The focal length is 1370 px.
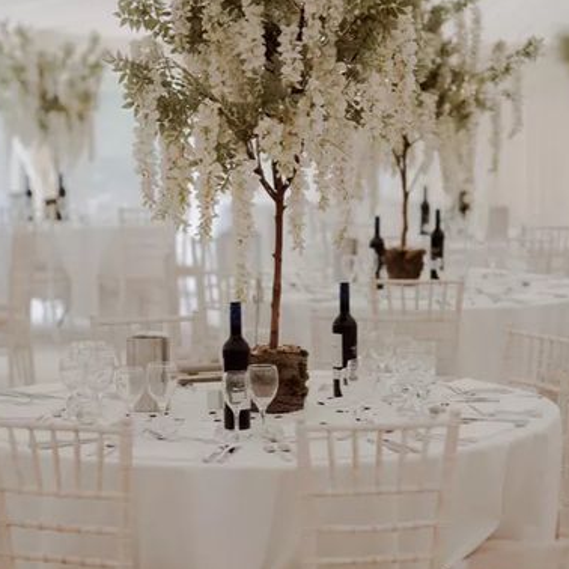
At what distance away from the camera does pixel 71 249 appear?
35.4ft

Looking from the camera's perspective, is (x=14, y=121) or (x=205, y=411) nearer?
(x=205, y=411)

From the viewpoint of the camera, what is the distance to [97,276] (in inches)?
427

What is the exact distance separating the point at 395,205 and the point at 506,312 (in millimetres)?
8127

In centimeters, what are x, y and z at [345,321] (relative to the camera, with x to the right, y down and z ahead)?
(20, 12, 441)

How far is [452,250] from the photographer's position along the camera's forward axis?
843cm

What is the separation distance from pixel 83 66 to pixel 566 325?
588 cm

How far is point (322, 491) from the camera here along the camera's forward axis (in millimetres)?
3193

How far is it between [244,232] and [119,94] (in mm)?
11243

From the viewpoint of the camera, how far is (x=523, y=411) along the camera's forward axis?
4.11m

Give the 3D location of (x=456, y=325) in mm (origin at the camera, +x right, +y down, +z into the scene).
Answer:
(765, 183, 6121)

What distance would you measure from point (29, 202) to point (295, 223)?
7442 mm

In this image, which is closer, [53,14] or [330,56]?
[330,56]

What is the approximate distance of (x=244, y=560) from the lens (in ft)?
11.2

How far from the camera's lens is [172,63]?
399 centimetres

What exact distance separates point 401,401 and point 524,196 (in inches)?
442

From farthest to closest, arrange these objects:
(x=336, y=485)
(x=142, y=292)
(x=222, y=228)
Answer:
1. (x=222, y=228)
2. (x=142, y=292)
3. (x=336, y=485)

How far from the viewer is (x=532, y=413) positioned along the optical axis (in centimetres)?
409

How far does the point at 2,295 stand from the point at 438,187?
5.65m

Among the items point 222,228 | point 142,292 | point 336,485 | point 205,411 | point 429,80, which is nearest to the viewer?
point 336,485

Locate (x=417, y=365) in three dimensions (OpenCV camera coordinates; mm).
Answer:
(395, 239, 4093)

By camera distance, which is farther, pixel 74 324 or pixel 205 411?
pixel 74 324

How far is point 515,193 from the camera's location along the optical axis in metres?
15.1
